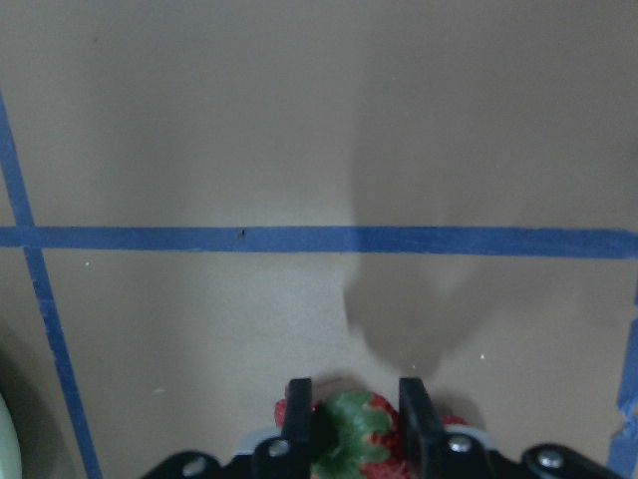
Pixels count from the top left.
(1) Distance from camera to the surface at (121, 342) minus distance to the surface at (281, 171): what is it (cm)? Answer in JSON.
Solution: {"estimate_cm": 4.4}
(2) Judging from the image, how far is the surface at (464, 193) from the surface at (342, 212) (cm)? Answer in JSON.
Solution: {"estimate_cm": 4.1}
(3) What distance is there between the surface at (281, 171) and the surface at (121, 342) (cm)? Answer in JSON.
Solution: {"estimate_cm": 11.2}
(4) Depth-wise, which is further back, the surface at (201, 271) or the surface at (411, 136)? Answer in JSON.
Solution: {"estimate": "surface at (201, 271)"}
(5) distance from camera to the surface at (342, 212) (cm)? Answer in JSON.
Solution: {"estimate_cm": 16.1}
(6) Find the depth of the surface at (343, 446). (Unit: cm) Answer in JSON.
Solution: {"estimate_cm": 15.3}
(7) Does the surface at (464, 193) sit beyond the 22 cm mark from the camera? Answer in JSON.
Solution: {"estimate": false}
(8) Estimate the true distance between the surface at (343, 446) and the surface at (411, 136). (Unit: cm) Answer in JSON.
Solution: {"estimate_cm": 10.4}
